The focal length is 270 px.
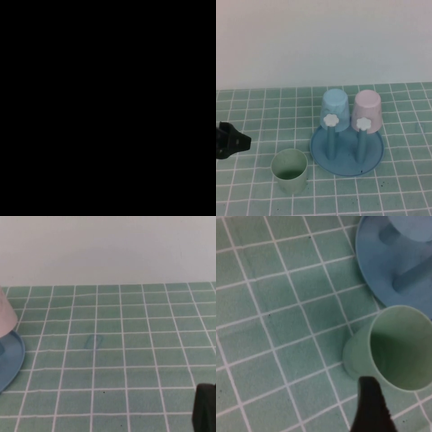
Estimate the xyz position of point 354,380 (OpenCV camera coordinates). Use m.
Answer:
(0.034, 0.063, 0.308)

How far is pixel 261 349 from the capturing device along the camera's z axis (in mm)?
292

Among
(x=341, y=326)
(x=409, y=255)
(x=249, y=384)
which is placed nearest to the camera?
(x=249, y=384)

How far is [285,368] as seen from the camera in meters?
0.294

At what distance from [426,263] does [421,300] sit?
0.076m

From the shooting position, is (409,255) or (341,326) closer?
(341,326)

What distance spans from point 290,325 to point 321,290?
60 millimetres

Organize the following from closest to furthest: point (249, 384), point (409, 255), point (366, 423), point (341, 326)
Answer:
point (366, 423) < point (249, 384) < point (341, 326) < point (409, 255)

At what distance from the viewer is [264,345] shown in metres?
0.294

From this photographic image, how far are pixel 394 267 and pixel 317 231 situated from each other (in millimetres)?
114

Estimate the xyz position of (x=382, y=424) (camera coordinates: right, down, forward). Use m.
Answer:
(0.016, 0.028, 0.077)

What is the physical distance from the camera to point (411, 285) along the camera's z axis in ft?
1.119

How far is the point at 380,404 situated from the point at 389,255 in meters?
0.320

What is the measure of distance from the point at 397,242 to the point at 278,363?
0.237m

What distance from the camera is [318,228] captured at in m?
0.362

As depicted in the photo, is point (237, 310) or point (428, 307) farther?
point (428, 307)

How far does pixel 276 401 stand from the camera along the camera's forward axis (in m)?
0.281

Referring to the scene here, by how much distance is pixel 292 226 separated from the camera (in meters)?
0.352

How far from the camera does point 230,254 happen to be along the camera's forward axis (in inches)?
12.34

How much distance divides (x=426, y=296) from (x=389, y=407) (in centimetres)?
16.0

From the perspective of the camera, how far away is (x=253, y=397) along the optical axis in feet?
0.902

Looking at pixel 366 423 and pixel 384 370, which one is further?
pixel 384 370

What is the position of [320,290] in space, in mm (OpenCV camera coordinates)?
(-4, -41, 336)
